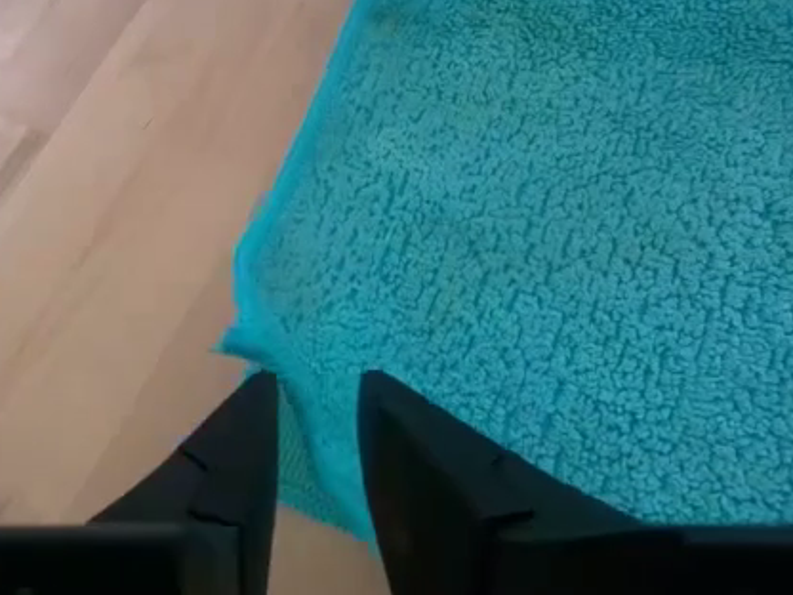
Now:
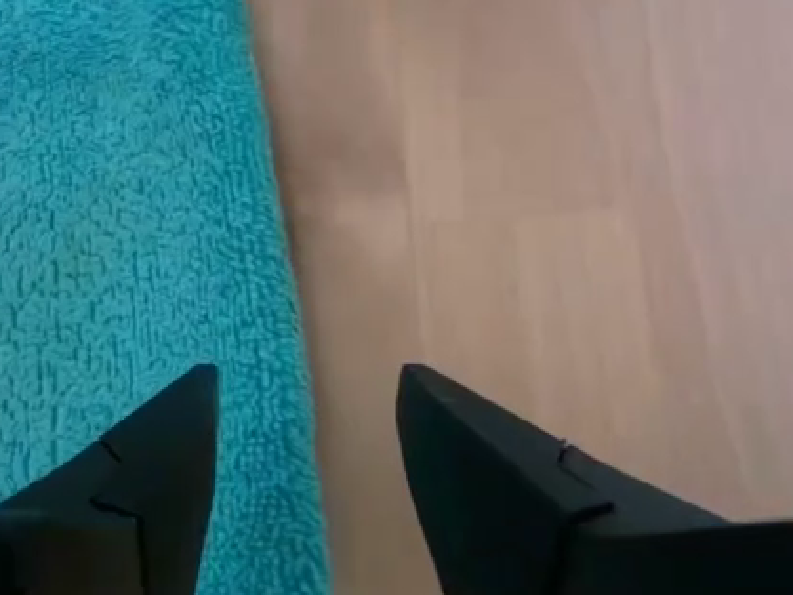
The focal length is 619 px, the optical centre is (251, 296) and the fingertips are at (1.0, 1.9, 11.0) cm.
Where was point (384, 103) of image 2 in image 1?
out of view
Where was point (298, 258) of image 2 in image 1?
out of view
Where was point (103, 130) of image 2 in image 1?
[734, 133]
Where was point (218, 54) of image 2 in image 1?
out of view
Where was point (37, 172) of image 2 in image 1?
[628, 143]
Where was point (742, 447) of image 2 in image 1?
out of view
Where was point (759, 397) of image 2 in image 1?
out of view
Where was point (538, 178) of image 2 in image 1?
out of view
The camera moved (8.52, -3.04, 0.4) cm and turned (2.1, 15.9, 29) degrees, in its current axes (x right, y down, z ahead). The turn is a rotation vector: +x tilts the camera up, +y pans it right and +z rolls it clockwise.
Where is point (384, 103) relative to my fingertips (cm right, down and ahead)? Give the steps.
Same point in image 1: out of view, so can't triangulate
Depth ≈ 15.9 cm
Right of the camera = (x - centre x) · depth / focal length = (384 - 251) · 15.9 / 619 = 3.4 cm
Down from the camera = (y - centre y) · depth / focal length = (103 - 296) · 15.9 / 619 = -5.0 cm
Offset = (right, down, depth) - fingertips = (3.4, -5.0, 15.9) - (1.0, 1.9, 11.0) = (2.4, -6.9, 4.9) cm
Between the fingers? no
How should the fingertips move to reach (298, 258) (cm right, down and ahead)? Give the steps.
Same point in image 1: out of view, so can't triangulate
Depth ≈ 15.4 cm
Right of the camera = (x - centre x) · depth / focal length = (298 - 251) · 15.4 / 619 = 1.2 cm
Down from the camera = (y - centre y) · depth / focal length = (258 - 296) · 15.4 / 619 = -0.9 cm
Offset = (right, down, depth) - fingertips = (1.2, -0.9, 15.4) - (1.0, 1.9, 11.0) = (0.2, -2.8, 4.4) cm
Between the fingers? no
